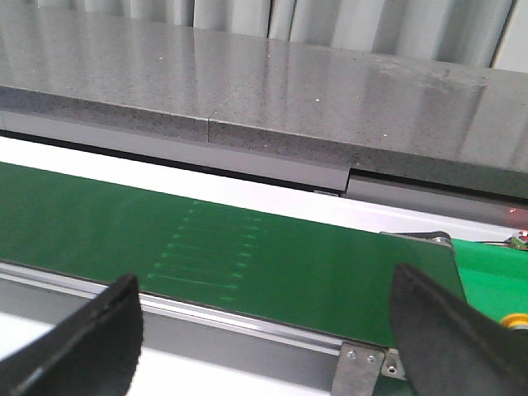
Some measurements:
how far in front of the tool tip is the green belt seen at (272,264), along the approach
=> The green belt seen at (272,264): 0.237 m.
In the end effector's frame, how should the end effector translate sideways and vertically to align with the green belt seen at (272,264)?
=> You'd move 0.006 m right and 0.132 m down.
